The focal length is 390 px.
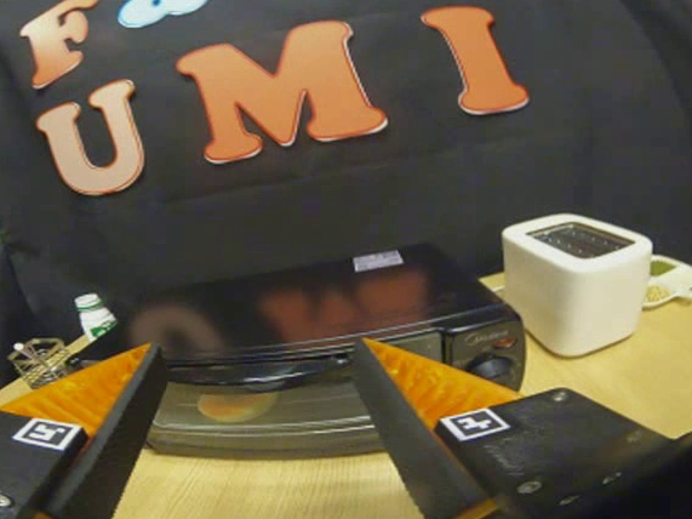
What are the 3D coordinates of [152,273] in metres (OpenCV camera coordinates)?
(-0.393, 0.043, 0.733)

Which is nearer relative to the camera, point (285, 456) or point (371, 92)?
point (285, 456)

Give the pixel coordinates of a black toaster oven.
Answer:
(318,312)

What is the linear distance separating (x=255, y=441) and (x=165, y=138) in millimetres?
614

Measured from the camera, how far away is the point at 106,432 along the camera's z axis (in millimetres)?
78

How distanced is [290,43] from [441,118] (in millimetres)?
314

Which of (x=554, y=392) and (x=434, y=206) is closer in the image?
(x=554, y=392)

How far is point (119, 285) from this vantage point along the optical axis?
0.746 metres

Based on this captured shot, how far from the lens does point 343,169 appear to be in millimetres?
674

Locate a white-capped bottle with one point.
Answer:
(93, 314)

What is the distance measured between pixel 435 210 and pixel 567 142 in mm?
351

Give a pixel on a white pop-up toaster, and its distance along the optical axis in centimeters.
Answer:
(575, 284), 37.3 centimeters

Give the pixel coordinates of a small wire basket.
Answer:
(39,360)

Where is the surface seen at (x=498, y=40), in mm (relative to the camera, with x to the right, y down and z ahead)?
(333, -459, 607)

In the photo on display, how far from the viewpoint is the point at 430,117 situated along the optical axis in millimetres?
650

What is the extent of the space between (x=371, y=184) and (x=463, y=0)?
469 mm

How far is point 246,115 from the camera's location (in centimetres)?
63.5

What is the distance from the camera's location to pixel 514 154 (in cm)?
68.3

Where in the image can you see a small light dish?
[675, 284]

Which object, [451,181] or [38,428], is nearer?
[38,428]

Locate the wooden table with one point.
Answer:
(293, 512)

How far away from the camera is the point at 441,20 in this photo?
0.584 m

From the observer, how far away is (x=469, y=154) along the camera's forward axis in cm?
67.7
